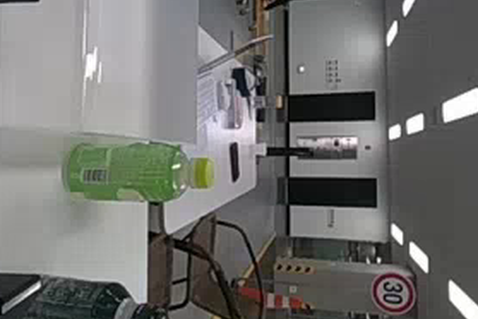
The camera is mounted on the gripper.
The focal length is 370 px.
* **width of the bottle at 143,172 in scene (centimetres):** 5.5
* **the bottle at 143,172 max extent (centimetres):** 15.3
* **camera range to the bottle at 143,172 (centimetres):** 36.2
